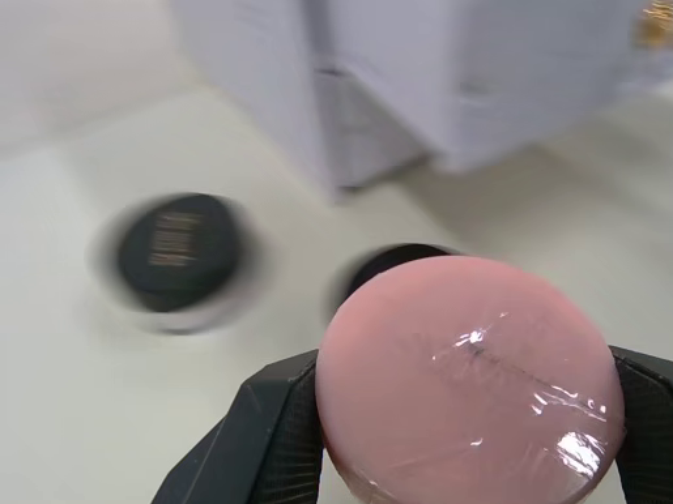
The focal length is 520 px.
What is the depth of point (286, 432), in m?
0.069
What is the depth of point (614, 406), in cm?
8.2
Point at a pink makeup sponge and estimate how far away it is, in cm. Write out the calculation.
Position in the image: (468, 391)
Opposite edges: (363, 502), (566, 299)
Apparent span = sqrt((566 - 363)**2 + (502 - 299)**2) = 287 px
True span ~ 4.9 cm
Depth = focal length * true span / apparent span = 520 * 4.9 / 287 = 8.9 cm
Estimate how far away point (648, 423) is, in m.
0.076
